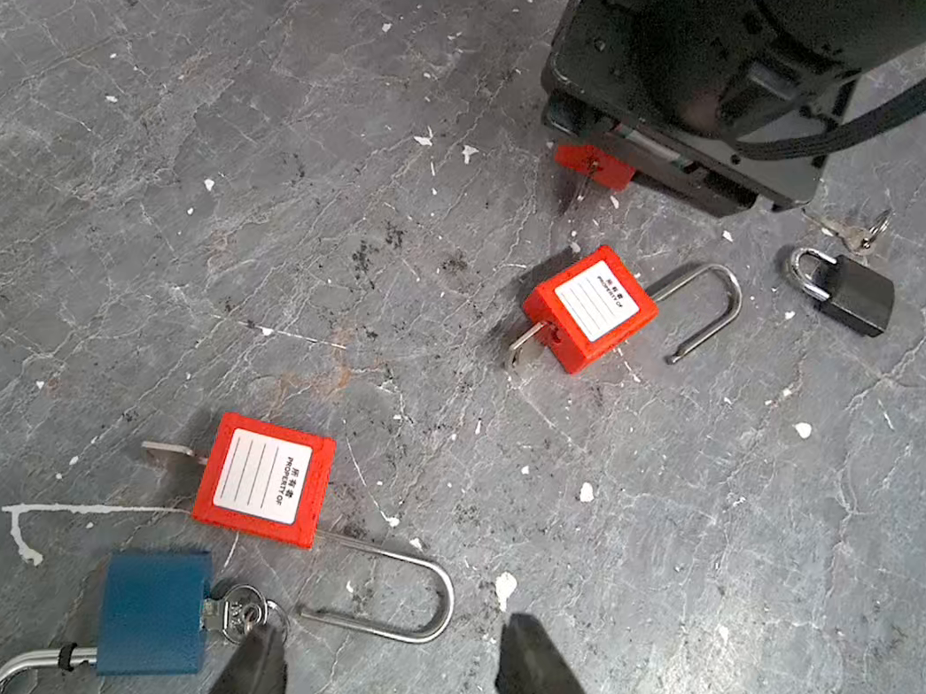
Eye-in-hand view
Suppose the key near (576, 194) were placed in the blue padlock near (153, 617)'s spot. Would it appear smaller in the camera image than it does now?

No.

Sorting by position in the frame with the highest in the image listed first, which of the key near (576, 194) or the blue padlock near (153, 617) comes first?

The key.

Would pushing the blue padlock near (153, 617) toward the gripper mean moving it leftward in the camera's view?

No.

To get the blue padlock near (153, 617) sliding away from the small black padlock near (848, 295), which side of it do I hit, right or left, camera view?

Right.

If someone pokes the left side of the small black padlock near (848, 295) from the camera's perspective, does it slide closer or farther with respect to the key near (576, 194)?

Farther.

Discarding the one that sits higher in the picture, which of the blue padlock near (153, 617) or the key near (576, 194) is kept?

The blue padlock.

